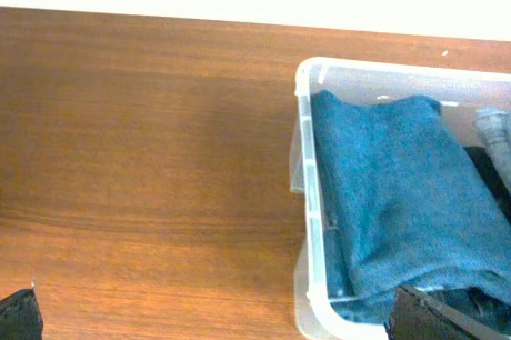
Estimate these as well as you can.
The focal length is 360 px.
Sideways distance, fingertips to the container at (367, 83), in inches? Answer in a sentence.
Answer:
Taken left-right from the claw, the container at (367, 83) is located 6.3 in right.
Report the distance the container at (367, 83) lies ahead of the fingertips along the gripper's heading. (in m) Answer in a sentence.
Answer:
Along the gripper's pointing direction, the container at (367, 83) lies ahead of the fingertips by 0.325 m.
